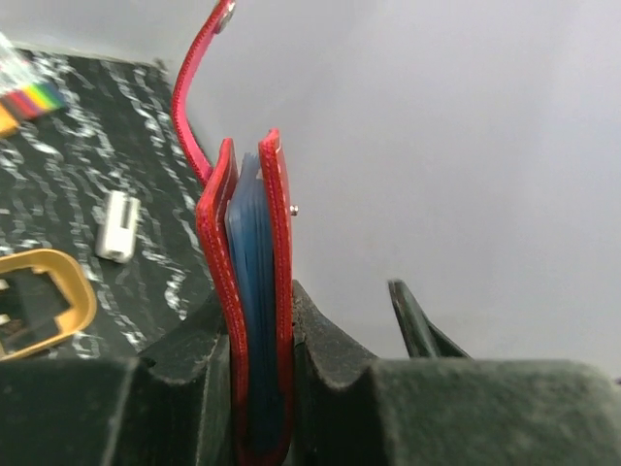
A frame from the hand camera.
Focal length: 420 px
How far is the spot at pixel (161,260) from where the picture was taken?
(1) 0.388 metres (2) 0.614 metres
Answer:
(2) 0.614 metres
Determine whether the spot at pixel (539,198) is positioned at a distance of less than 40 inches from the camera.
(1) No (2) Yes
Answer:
(2) Yes
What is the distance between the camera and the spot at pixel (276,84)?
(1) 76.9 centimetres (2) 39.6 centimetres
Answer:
(1) 76.9 centimetres
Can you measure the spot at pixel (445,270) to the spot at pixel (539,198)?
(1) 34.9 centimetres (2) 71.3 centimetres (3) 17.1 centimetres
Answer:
(3) 17.1 centimetres
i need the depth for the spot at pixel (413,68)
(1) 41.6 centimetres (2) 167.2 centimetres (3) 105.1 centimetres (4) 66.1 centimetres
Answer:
(4) 66.1 centimetres
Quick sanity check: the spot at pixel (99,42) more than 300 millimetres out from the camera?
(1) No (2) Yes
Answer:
(2) Yes
